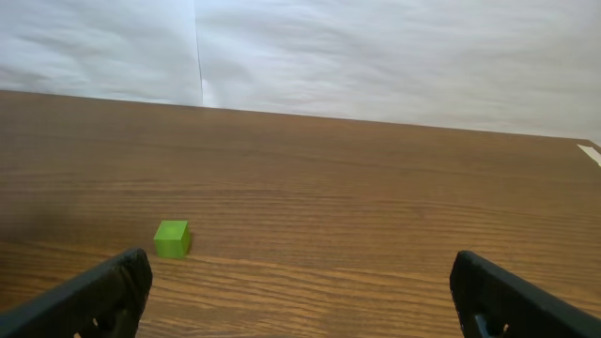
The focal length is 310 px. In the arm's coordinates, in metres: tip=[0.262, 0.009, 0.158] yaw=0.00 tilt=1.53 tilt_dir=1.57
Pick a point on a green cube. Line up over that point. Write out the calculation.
Green cube: at (173, 238)
Where the gripper would land: below the image
Offset right in the image ≈ -0.118 m
Offset up in the image ≈ 0.151 m
Image right, in the arm's axes = (cos(yaw), sin(yaw)) = (cos(0.00), sin(0.00)) = (1.000, 0.000)
Image up, in the arm's axes = (-sin(yaw), cos(yaw)) = (0.000, 1.000)
Move = offset right · image right + offset up · image up = -0.118 · (1.000, 0.000) + 0.151 · (0.000, 1.000) = (-0.118, 0.151) m
Target = tip + move = (0.262, 0.009) + (-0.118, 0.151) = (0.144, 0.160) m
Distance to move = √((-0.118)² + 0.151²) = 0.192 m
Lined up to begin with (within 0.02 m)? 0.192 ≥ 0.02, so no
